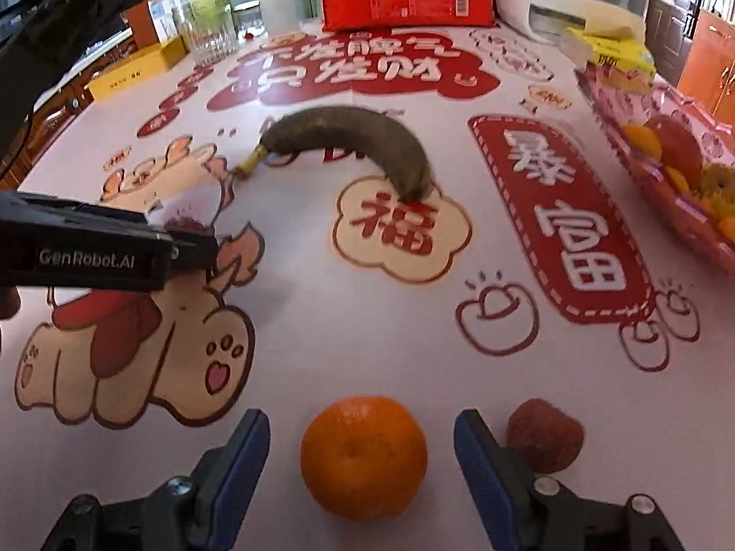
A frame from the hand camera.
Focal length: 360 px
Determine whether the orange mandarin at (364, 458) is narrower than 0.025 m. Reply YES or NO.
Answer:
NO
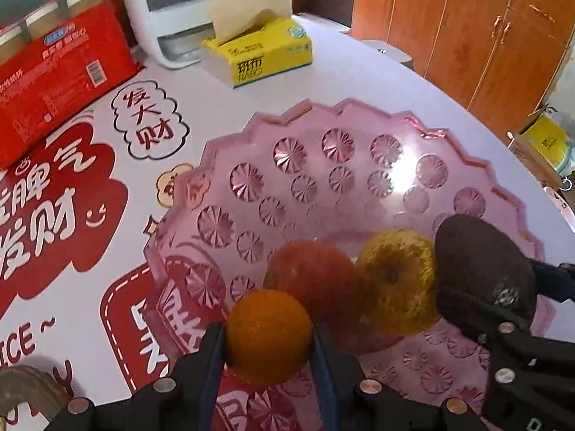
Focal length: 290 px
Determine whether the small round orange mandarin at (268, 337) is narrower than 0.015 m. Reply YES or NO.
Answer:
NO
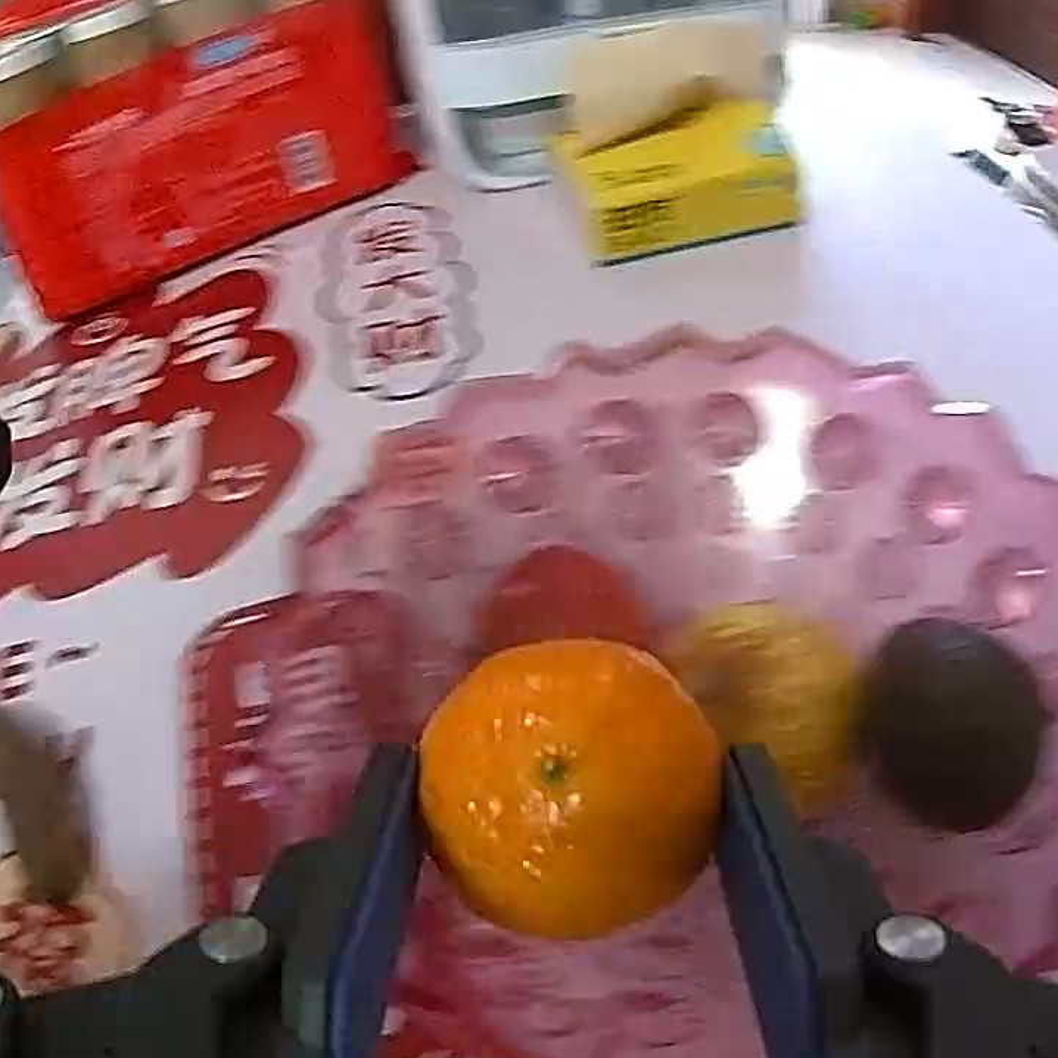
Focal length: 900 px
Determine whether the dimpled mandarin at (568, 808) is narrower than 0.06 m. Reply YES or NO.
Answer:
YES
